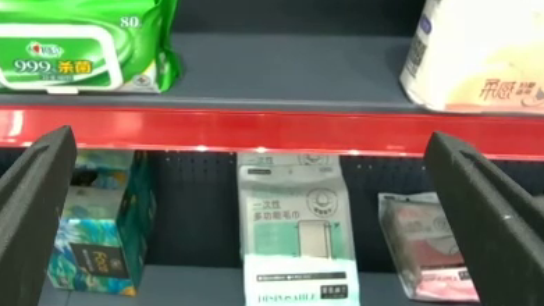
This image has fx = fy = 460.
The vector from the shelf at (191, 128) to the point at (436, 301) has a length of 524 mm.
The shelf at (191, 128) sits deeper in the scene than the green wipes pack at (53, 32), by 64 mm.
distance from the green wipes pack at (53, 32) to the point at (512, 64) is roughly 380 mm
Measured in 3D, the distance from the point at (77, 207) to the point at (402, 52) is 428 mm.
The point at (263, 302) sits 666 mm from the camera.
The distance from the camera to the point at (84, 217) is 555 mm.
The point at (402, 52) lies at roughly 521 mm from the camera.
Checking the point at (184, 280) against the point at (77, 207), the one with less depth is the point at (77, 207).
